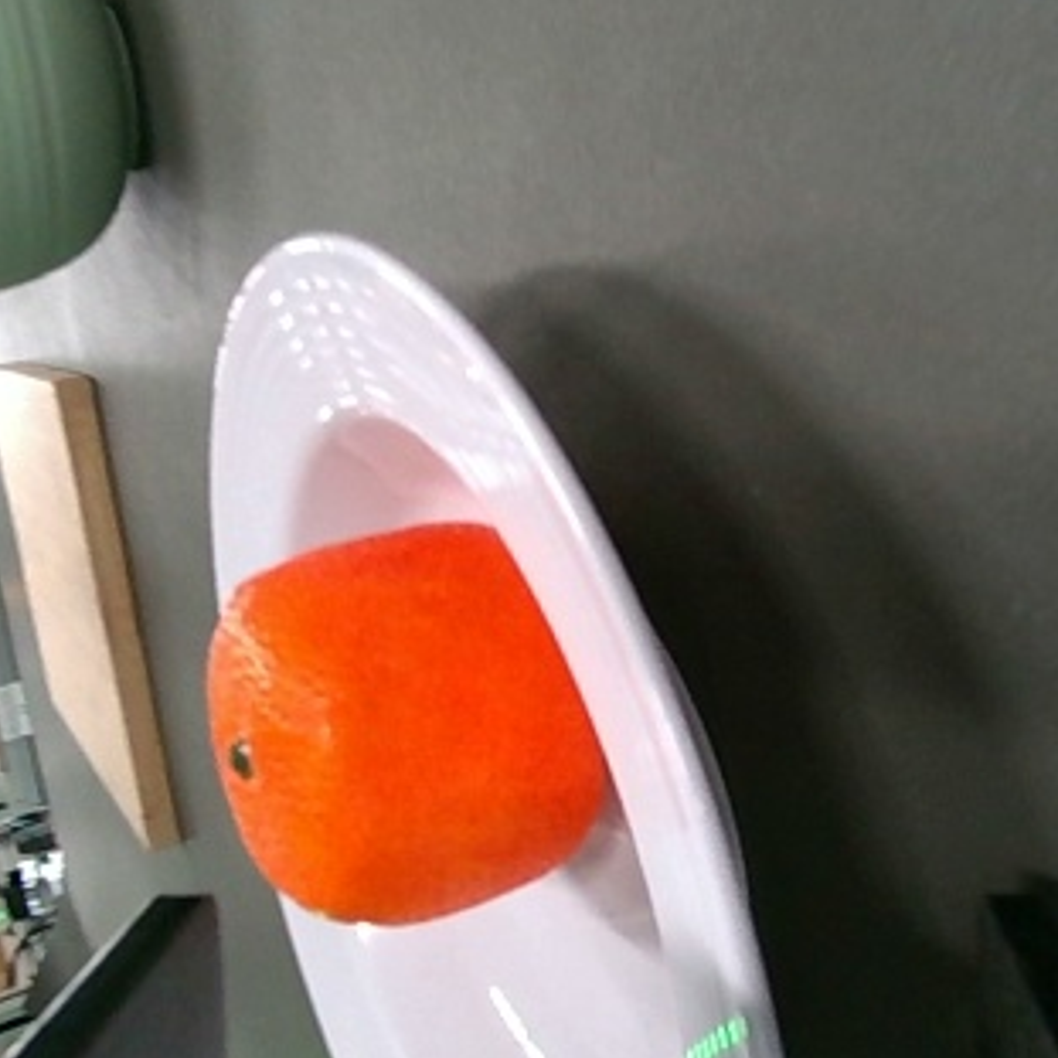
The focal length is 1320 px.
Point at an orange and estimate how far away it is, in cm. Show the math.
Position in the image: (403, 743)
Edges: (338, 547), (458, 908)
Size in the image = √((458 - 338)² + (908 - 547)²) = 380 px
Actual size ≈ 6.1 cm
Distance = focal length · actual size / size in the image = 1320 · 6.1 / 380 = 21.2 cm
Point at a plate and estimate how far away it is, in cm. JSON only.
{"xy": [556, 1052], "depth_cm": 24.9}
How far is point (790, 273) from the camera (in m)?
0.170
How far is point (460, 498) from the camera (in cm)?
23.7
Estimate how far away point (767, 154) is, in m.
0.170
